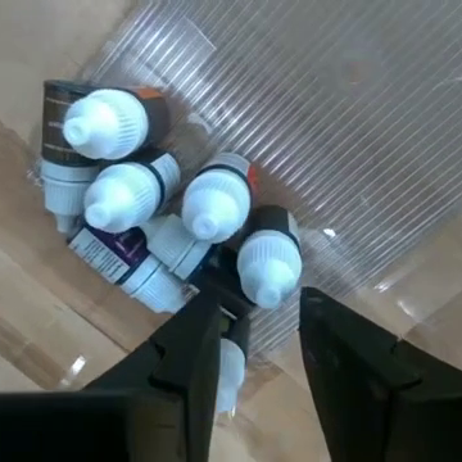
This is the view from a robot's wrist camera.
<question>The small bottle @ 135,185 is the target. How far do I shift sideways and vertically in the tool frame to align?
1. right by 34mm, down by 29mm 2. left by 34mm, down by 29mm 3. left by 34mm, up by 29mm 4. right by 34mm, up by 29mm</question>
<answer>3. left by 34mm, up by 29mm</answer>
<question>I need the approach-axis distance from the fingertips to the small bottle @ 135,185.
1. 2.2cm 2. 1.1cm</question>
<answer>2. 1.1cm</answer>
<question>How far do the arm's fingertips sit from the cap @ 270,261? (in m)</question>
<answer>0.011m</answer>
